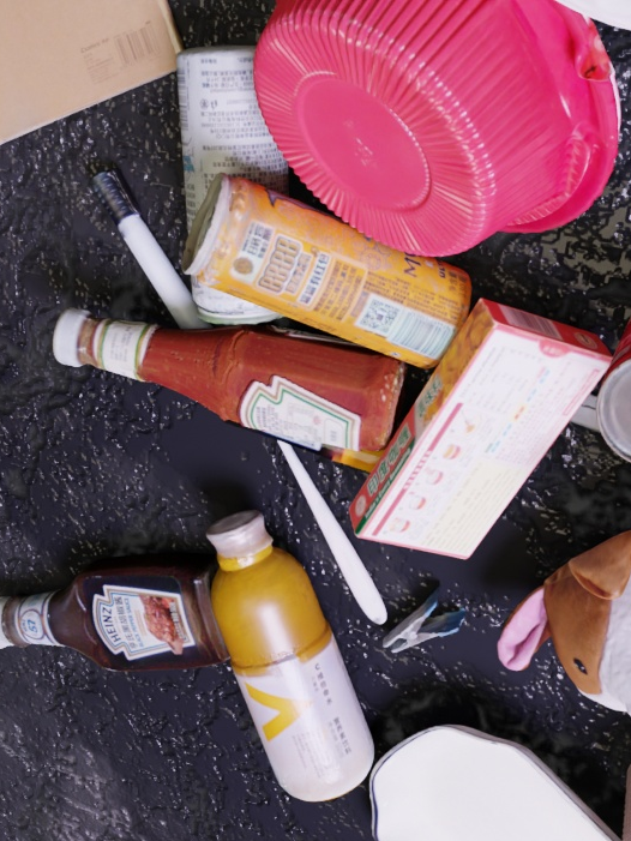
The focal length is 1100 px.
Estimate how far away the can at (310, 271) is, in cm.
57.8
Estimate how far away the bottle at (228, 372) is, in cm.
63.9
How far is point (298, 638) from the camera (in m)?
0.669
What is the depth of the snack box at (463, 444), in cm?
60.2
